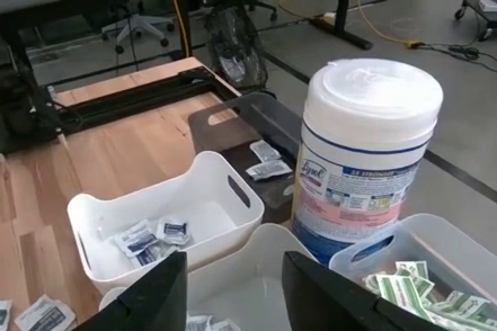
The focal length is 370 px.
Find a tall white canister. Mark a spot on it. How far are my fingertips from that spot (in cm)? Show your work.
Where the fingertips would meet: at (240, 264), depth ≈ 10.9 cm
Tall white canister: at (374, 97), depth ≈ 28.2 cm
Forward = object depth − fingertip depth = 28.2 − 10.9 = 17.3 cm
Right of the fingertips ≈ 12.1 cm
Down from the fingertips ≈ -10.0 cm
Straight-line distance = √(forward² + right² + down²) = √(17.3² + 12.1² + (-10.0)²) = 23.4 cm
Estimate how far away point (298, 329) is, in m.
0.092
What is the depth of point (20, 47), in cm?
88.4
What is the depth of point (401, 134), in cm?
27.5
